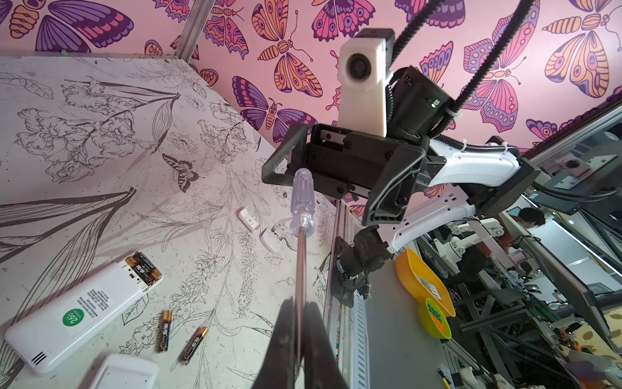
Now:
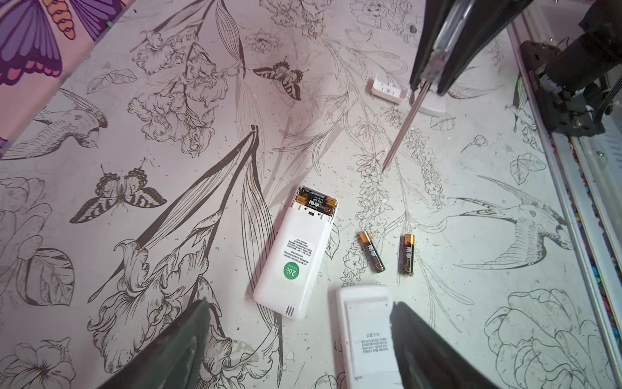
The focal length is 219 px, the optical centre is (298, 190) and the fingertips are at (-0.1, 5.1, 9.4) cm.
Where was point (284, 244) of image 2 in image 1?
[84, 291]
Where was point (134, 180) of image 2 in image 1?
out of view
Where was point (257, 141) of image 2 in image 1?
[126, 200]
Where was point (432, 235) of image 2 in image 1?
[223, 336]
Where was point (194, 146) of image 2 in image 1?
[62, 173]
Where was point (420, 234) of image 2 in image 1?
[215, 332]
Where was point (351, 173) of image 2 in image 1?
[189, 262]
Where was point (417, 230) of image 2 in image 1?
[214, 328]
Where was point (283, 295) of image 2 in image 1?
[44, 339]
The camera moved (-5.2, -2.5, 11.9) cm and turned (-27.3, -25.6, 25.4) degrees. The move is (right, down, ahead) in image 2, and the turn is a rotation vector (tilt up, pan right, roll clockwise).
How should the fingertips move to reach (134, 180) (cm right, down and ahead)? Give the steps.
Same point in image 1: out of view, so can't triangulate
Depth by eye ≈ 26.2 cm
Right of the camera ≈ -19.6 cm
Down from the camera ≈ -1.0 cm
From the fingertips = (right, down, depth) − fingertips = (-19.6, -1.0, 26.2) − (-0.1, 5.1, 9.4) = (-19.5, -6.1, 16.8) cm
Between the fingers? no
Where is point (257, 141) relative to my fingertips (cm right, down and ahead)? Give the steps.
Same point in image 1: (126, 200)
Lens distortion: small
Corrected for the turn = (126, 200) rotated by (27.3, 25.6, -25.4) degrees = (241, 144)
Shift in x = 241 − 257 = -16 px
Pixels from centre = 241 − 298 = -57 px
Depth = (focal length × move right − pixels from centre × move ahead) ÷ shift = (219 × (-5.2) − (-57) × 11.9) ÷ (-16) = (-1138.8 − (-678.3)) ÷ (-16) = -460.5 ÷ (-16) = 28.8 cm
Right of the camera ≈ -5.5 cm
Down from the camera ≈ -5.9 cm
From the fingertips = (right, down, depth) − fingertips = (-5.5, -5.9, 28.8) − (-0.1, 5.1, 9.4) = (-5.4, -11.0, 19.4) cm
Between the fingers? no
